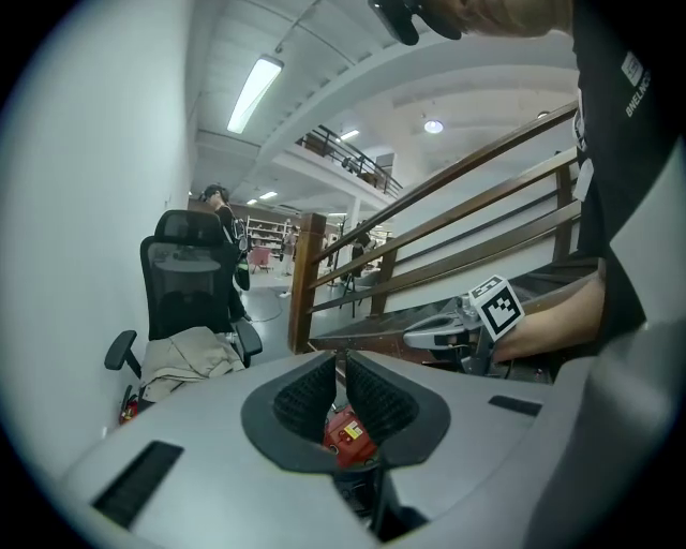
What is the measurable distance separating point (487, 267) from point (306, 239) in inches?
79.18

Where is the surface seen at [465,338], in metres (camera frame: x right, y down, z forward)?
(0.198, 0.103, 0.208)

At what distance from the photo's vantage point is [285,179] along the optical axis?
382.6 cm

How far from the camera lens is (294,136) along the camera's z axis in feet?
5.724

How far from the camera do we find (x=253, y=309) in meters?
2.190

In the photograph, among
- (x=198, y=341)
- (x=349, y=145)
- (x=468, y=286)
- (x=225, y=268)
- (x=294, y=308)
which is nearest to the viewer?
(x=198, y=341)

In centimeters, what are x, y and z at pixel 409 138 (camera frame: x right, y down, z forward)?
(209.4, -406.5, 383.1)

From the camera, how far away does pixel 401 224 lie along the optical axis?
2.469m

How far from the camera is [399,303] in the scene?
2341 mm

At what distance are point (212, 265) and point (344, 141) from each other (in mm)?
4367

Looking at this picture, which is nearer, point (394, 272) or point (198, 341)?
point (198, 341)

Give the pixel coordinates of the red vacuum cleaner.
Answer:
(345,436)

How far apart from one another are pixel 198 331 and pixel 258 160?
10.262 ft

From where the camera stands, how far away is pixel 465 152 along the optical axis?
3.671 m

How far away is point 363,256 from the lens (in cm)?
93.5

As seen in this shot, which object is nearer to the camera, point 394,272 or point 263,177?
point 394,272

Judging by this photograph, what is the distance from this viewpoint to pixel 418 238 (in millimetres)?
728

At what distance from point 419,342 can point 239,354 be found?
93.3 cm
